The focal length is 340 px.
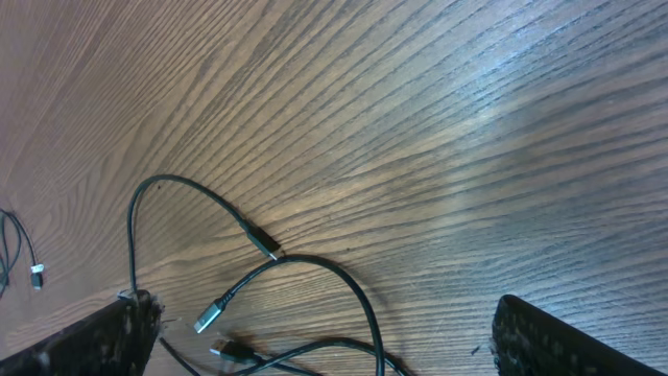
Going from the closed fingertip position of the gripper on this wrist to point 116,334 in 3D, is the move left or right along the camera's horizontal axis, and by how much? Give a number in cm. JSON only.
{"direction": "left", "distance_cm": 4.7}

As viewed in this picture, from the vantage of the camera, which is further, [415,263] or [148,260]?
[148,260]

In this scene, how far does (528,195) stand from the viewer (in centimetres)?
16.2

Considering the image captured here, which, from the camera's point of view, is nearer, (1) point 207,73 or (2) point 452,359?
(2) point 452,359

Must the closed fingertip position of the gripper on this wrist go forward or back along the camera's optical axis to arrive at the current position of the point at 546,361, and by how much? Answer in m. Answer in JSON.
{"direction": "back", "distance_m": 0.021}

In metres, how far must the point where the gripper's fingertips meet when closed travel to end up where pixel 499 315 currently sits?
0.047

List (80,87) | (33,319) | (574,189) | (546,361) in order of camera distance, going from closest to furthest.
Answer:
(546,361)
(574,189)
(80,87)
(33,319)

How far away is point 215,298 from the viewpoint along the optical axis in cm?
30.3

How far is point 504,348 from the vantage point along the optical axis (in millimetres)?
90

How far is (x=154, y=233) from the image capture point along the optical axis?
0.327 meters

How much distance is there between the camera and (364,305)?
0.714ft

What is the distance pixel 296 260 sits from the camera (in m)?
0.243

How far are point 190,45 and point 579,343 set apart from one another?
0.273m

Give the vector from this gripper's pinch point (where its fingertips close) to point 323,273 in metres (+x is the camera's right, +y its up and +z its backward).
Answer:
(-0.005, -0.025, -0.141)

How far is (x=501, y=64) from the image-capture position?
0.155 meters

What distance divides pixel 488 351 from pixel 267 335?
17.1cm

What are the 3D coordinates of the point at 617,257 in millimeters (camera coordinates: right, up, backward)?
(128, -32, -150)

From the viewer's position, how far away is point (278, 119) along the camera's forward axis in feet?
0.736

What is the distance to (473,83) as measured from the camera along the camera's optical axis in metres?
0.162

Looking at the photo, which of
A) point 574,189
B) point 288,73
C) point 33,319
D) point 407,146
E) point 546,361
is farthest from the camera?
point 33,319

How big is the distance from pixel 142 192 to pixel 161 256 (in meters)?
0.065

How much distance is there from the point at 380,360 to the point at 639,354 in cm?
13.0

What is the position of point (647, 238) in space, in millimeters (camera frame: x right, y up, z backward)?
(135, -22, -143)

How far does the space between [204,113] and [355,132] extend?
12.7cm

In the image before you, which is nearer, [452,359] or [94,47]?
[452,359]

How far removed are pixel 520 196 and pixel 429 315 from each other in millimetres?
89

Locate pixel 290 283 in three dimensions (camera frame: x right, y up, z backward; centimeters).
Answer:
(-3.0, -7.3, -25.3)
